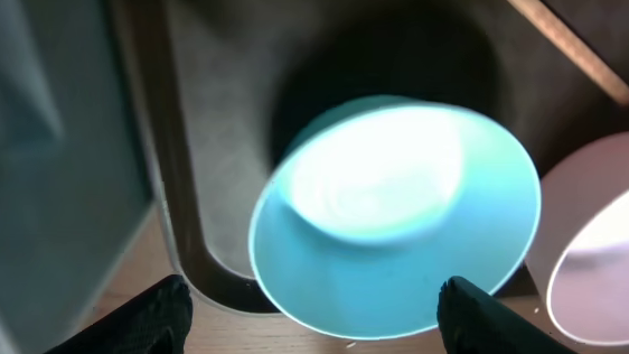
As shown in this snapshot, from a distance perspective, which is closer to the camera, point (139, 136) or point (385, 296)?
point (139, 136)

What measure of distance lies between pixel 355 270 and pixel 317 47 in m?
0.118

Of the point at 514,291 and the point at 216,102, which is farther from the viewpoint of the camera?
the point at 514,291

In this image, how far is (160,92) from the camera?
151 mm

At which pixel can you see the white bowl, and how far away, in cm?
(610, 259), 21.4 cm

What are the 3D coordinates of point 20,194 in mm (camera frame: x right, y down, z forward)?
(-75, 4, 91)

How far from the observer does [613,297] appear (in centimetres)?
20.9

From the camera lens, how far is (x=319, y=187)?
7.32 inches

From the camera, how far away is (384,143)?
17.7cm

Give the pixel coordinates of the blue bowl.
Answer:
(397, 224)

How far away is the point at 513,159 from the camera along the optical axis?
0.139 metres

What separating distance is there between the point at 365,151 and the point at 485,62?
6.7cm

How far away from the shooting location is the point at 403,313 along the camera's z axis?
0.605ft

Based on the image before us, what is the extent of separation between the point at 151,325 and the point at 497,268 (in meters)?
0.151

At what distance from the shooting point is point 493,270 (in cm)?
17.0

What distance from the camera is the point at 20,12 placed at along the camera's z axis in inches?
3.53

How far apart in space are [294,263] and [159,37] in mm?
117

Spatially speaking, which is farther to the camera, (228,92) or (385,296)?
(385,296)

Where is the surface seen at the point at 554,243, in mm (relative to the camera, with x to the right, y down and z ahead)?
(111, 31, 169)
